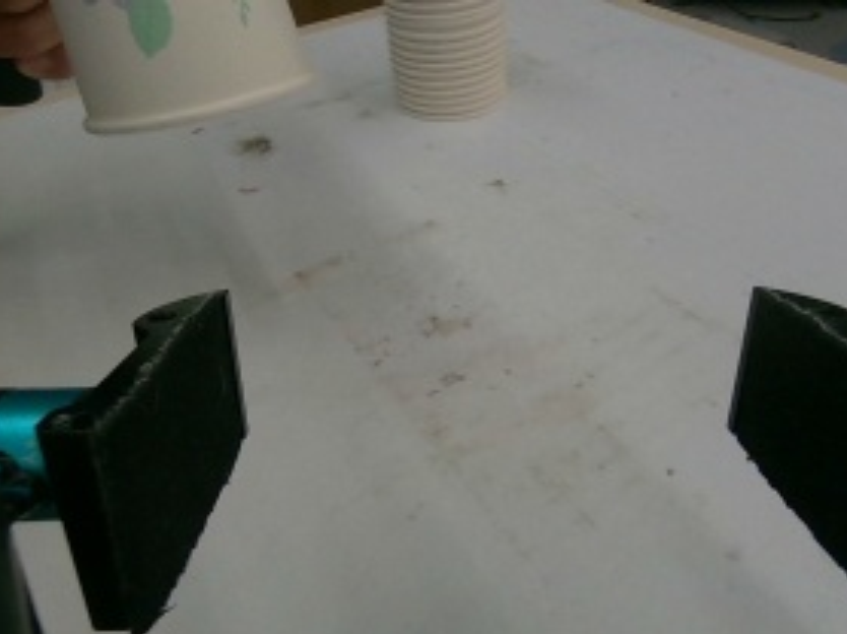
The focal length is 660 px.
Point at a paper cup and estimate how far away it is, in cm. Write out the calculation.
Location: (178, 59)
Edge pixels: (74, 67), (306, 67)
Size in pixels = 306 - 74 = 232 px
Actual size ≈ 6.2 cm
Depth = focal length · actual size / size in pixels = 660 · 6.2 / 232 = 17.6 cm
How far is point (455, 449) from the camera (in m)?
0.22
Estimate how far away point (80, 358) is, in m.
0.27
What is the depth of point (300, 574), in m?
0.20
